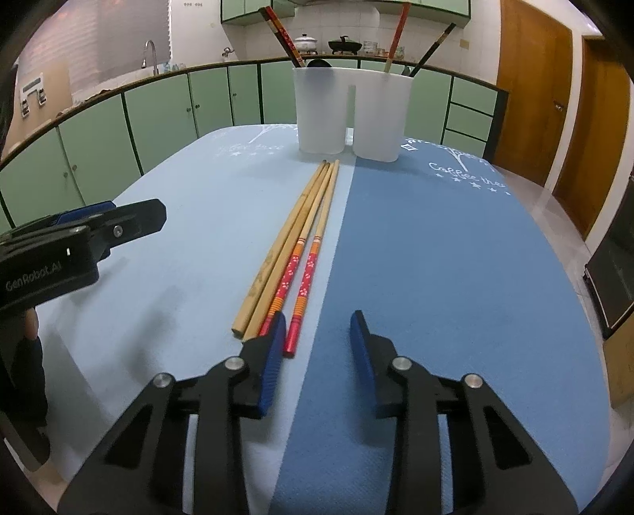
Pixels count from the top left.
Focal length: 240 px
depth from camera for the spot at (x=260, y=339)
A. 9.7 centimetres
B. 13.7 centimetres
A
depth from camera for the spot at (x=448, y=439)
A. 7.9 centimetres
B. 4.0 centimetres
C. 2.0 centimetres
A
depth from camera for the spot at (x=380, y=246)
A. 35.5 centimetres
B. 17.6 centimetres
B
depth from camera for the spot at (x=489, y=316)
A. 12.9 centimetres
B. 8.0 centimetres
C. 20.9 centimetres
A
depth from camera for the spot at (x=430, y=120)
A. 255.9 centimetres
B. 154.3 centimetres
B
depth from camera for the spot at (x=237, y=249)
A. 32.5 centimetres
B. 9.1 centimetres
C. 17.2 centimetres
C
